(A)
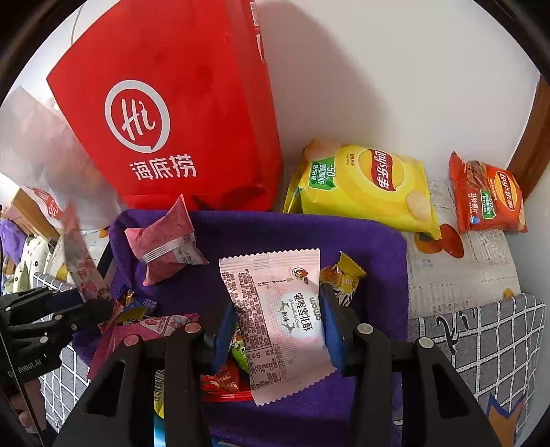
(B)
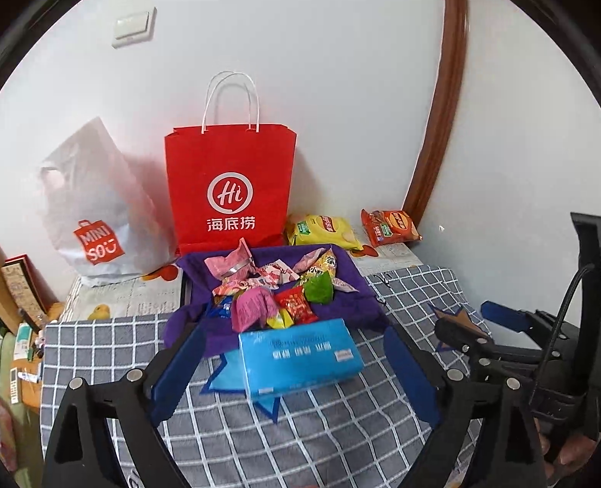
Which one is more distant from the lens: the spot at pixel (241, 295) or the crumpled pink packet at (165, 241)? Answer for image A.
The crumpled pink packet at (165, 241)
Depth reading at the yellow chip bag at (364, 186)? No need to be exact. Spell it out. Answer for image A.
Twenty-one centimetres
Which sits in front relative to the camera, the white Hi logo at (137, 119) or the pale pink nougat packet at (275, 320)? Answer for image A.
The pale pink nougat packet
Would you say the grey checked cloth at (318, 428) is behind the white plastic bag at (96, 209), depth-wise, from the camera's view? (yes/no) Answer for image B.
No
